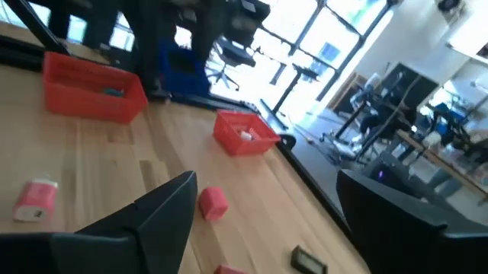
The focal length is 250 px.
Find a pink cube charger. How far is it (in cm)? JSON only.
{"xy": [34, 205], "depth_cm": 24.8}
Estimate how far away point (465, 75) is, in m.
3.666
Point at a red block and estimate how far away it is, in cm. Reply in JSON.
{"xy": [214, 204], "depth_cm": 37.3}
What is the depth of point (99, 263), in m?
0.046
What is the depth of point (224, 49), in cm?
294.9
